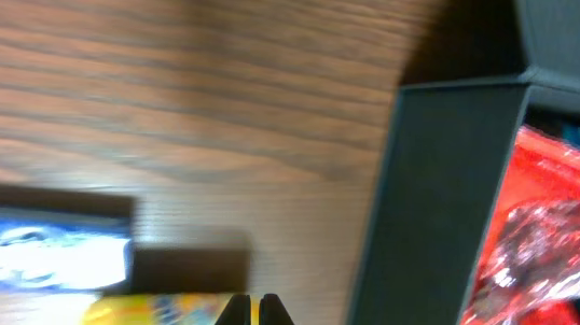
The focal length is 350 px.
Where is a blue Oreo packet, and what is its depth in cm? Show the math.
Position in the image: (14, 250)
Opposite edges: (34, 289), (36, 210)
Size in pixels = sqrt((36 - 34)^2 + (289 - 210)^2) = 79 px
Actual size ≈ 3.9 cm
Depth = focal length * actual size / size in pixels = 350 * 3.9 / 79 = 17.3 cm
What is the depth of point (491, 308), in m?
0.163
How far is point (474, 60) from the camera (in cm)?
21.3
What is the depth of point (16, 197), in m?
0.178
